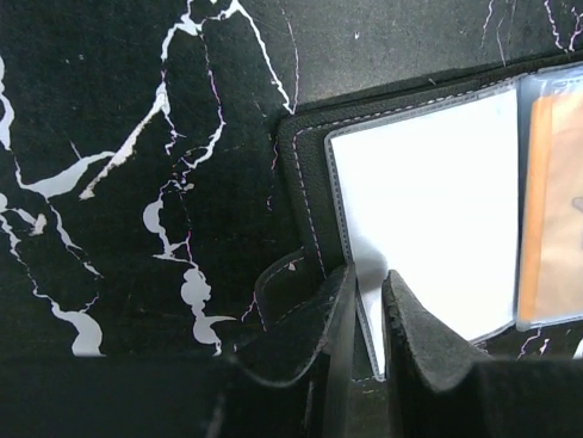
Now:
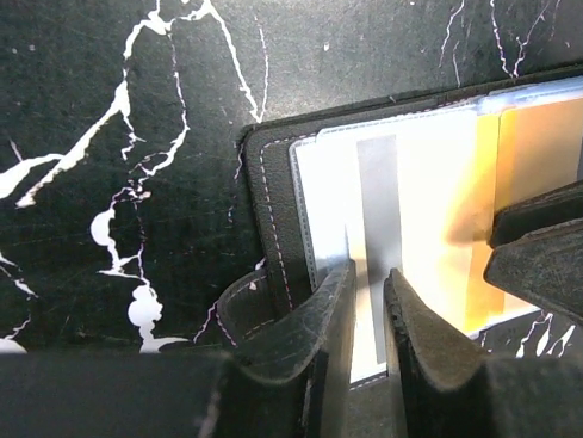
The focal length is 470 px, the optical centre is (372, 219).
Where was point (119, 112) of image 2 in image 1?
[161, 111]
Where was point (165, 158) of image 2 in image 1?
[204, 151]
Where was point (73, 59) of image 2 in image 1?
[116, 64]
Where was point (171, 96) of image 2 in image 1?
[206, 93]
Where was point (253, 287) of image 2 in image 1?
[292, 267]
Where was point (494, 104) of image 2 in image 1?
[542, 83]
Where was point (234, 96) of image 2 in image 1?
[266, 90]
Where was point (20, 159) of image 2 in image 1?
[79, 157]
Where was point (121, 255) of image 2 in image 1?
[171, 242]
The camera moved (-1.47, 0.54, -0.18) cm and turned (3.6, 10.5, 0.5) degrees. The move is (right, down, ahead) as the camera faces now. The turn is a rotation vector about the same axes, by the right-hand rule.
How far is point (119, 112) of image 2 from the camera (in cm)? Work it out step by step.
Same point in image 1: (161, 111)
Lens distortion: small
With the camera's turn undone = (161, 111) rotated by (-3.6, -10.5, -0.5) degrees = (50, 134)
Parallax in x = 50 − 119 = -69 px
Pixels from centre = 50 − 372 = -322 px
Depth = (focal length × move right − pixels from centre × move ahead) ÷ parallax = (470 × (-1.47) − (-322) × (-0.18)) ÷ (-69) = (-690.9 − 57.96) ÷ (-69) = -748.86 ÷ (-69) = 10.9 cm
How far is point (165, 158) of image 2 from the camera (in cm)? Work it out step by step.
Same point in image 1: (204, 151)
Lens distortion: small
With the camera's turn undone = (204, 151) rotated by (-3.6, -10.5, -0.5) degrees = (100, 178)
Parallax in x = 100 − 165 = -65 px
Pixels from centre = 100 − 372 = -272 px
Depth = (focal length × move right − pixels from centre × move ahead) ÷ parallax = (470 × (-1.47) − (-272) × (-0.18)) ÷ (-65) = (-690.9 − 48.96) ÷ (-65) = -739.86 ÷ (-65) = 11.4 cm
